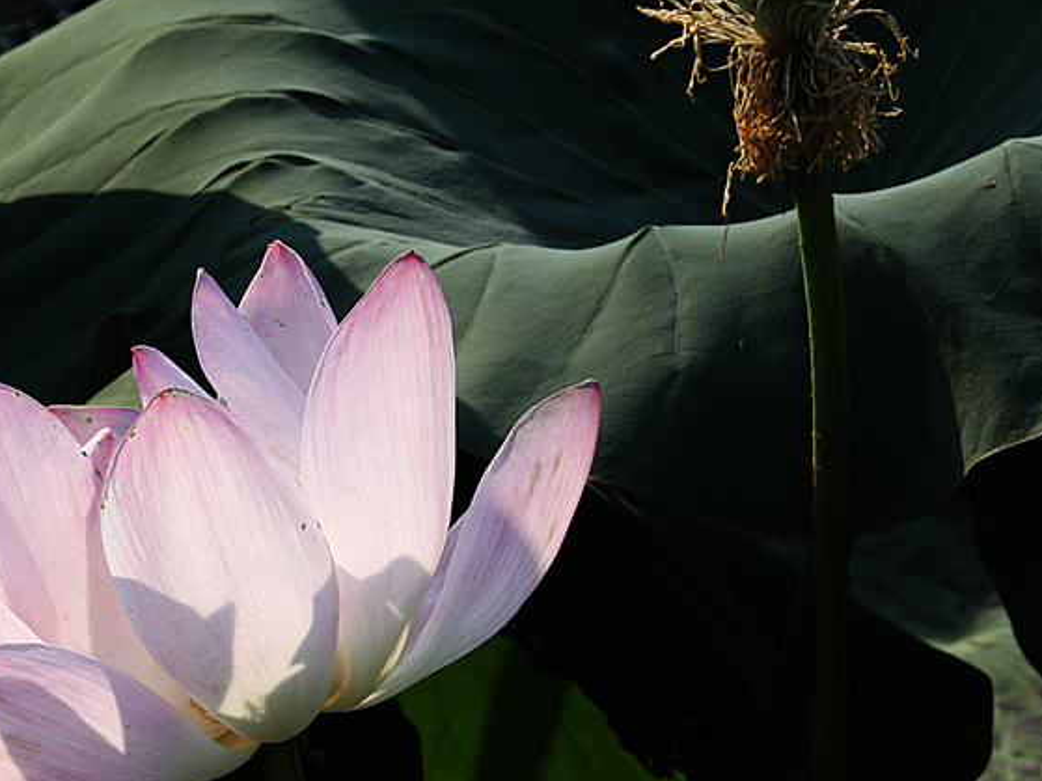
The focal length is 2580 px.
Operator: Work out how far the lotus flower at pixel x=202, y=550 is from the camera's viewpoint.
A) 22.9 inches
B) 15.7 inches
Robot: A
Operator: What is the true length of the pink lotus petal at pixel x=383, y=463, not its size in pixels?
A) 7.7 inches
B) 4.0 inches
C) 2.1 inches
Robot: B
